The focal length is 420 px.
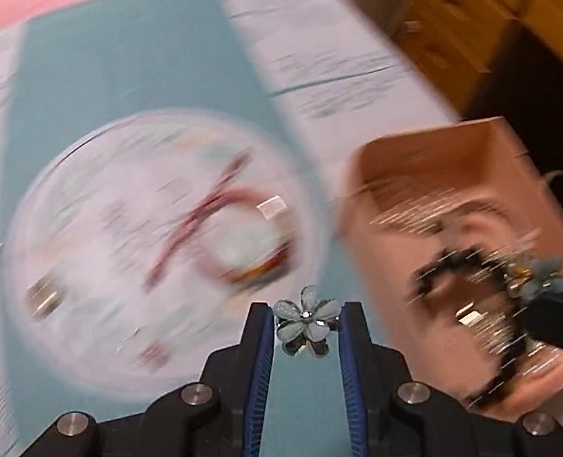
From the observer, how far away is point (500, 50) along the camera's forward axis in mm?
766

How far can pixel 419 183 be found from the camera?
28.2 cm

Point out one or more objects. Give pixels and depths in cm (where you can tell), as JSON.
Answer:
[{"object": "pale-blue flower earring", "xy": [307, 321]}, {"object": "black bead bracelet", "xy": [460, 277]}, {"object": "pink box", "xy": [481, 156], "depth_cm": 28.8}]

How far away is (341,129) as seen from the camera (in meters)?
0.313

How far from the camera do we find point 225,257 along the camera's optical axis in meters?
0.251

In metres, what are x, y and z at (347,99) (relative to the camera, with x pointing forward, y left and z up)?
(0.332, -0.055, 0.108)

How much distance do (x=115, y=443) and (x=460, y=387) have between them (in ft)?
0.673

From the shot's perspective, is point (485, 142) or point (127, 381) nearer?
point (127, 381)

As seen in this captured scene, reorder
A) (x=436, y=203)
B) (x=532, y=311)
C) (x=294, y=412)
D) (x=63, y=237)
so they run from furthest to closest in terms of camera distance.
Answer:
(x=436, y=203)
(x=63, y=237)
(x=294, y=412)
(x=532, y=311)

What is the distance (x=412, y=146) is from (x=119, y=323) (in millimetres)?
213

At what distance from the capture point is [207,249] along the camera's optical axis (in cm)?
25.3

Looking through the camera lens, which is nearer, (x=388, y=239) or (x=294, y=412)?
(x=294, y=412)

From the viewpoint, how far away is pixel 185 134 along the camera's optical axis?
0.979 ft

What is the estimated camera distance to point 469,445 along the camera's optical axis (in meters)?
0.065

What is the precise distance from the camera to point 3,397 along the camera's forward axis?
19.1 centimetres

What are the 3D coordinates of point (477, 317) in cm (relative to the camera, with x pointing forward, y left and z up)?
(23.5, -12.1, -5.7)

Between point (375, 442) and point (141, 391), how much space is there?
16.9 centimetres

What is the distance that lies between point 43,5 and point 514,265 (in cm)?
83.2
